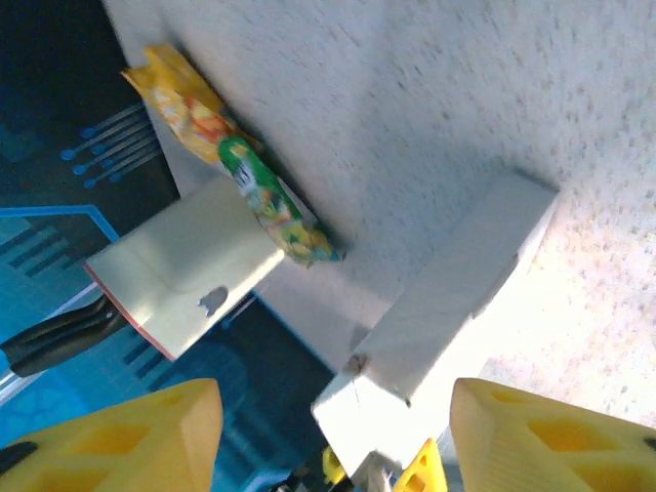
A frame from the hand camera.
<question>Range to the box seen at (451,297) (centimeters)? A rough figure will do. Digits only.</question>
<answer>18</answer>
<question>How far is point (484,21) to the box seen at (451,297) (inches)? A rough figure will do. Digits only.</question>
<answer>5</answer>
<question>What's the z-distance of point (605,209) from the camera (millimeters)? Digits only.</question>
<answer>187</answer>
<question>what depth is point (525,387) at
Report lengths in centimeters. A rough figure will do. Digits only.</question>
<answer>34</answer>
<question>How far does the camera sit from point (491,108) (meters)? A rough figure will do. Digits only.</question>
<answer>0.19</answer>
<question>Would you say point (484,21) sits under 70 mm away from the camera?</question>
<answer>No.</answer>
